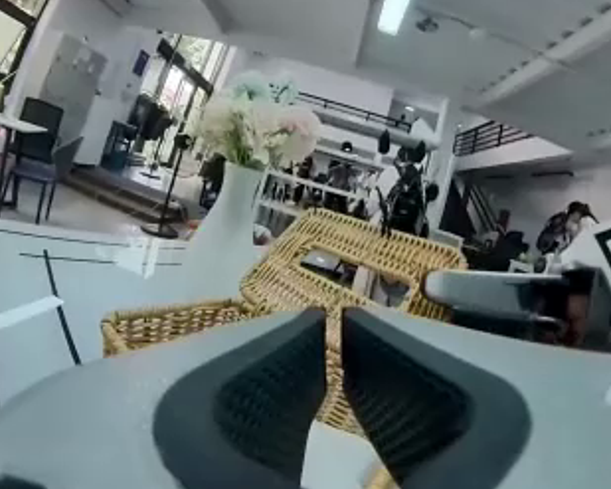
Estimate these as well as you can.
Operator: Is the surface at (483, 74) nearer than 1m to the camera or not? (Y/N)
Robot: N
Operator: Is the surface at (246, 42) nearer than 2m to the camera or not? (Y/N)
Robot: N
Operator: Is the surface at (368, 72) nearer than 2m to the camera or not? (Y/N)
Robot: N
Operator: Is the surface at (238, 183) nearer than 0.3m to the camera or not? (Y/N)
Robot: N
Operator: Is the surface at (222, 250) nearer than 0.3m to the camera or not? (Y/N)
Robot: N
Operator: Is the surface at (80, 38) nearer than 6m to the camera or not? (Y/N)
Robot: Y
Operator: Estimate the distance that separates the surface at (238, 183) and the surface at (176, 311). Measure in m. Roughly is fine. Digits only.
Robot: 0.2
Operator: Taking depth into account, what's the distance between the surface at (246, 42) and the surface at (483, 74) in m? Roughly is fine. Digits only.
Robot: 3.3
